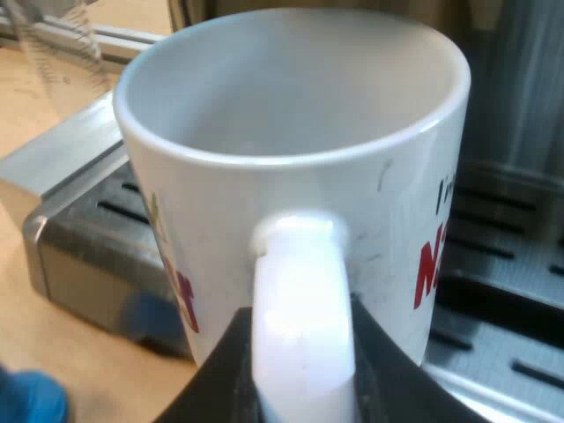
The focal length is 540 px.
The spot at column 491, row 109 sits 0.226 metres from the camera.
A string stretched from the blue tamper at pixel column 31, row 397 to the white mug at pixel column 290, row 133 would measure 0.151 metres.
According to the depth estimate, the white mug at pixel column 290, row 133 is 0.177 metres from the camera.
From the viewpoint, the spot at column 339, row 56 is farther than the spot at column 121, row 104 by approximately 0.033 metres.
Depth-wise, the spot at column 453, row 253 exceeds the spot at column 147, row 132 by 0.092 metres.
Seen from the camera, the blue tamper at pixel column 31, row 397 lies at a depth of 0.219 metres.
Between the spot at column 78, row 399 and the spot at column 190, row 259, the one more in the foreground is the spot at column 190, row 259.
